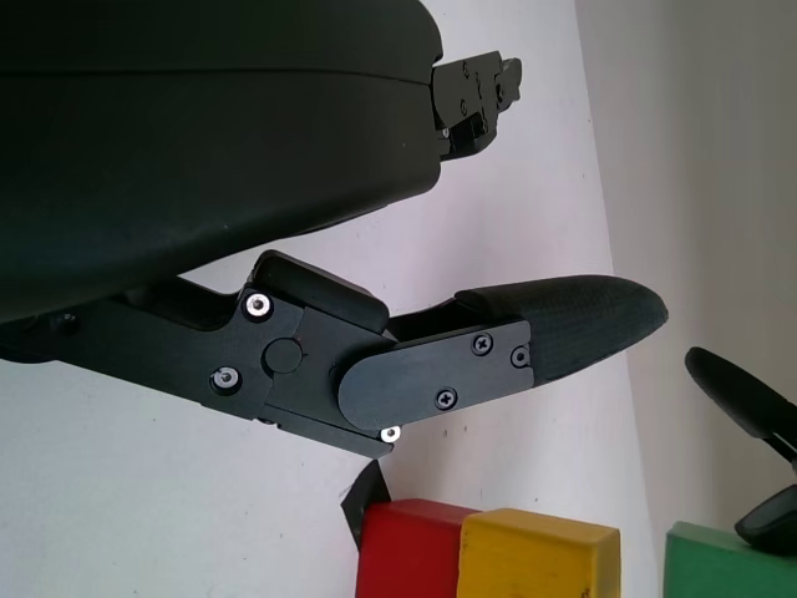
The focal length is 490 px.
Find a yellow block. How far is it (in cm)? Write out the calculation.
Location: (516, 553)
Edges: (461, 553), (619, 553)
Size in the image = 619 − 461 = 158 px
Actual size ≈ 5.5 cm
Depth = focal length × actual size / size in the image = 490 × 5.5 / 158 = 17.1 cm
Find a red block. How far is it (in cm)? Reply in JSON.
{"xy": [411, 536], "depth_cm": 18.4}
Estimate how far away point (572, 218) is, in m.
0.415
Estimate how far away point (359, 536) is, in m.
0.194
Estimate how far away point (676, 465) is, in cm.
55.7
